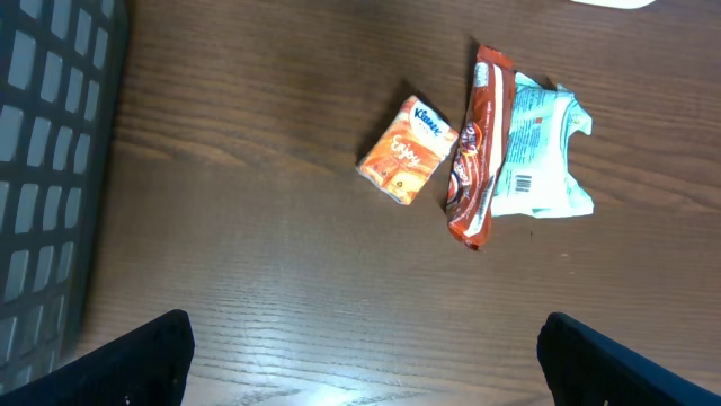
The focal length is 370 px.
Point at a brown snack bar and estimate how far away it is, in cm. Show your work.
Location: (484, 134)
Opposite edges: (462, 241), (500, 53)
Apparent size = sqrt((500 - 462)**2 + (241 - 53)**2) = 192 px
Physical size ~ 16.2 cm
Distance from the camera = focal length * physical size / apparent size = 370 * 16.2 / 192 = 31.2 cm
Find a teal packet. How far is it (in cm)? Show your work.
Location: (539, 192)
Opposite edges: (541, 217), (548, 91)
Apparent size = sqrt((548 - 541)**2 + (217 - 91)**2) = 126 px
Physical size ~ 10.3 cm
Distance from the camera = focal length * physical size / apparent size = 370 * 10.3 / 126 = 30.2 cm
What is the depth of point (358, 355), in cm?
31.0
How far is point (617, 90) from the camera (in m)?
0.344
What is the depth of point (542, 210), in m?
0.300
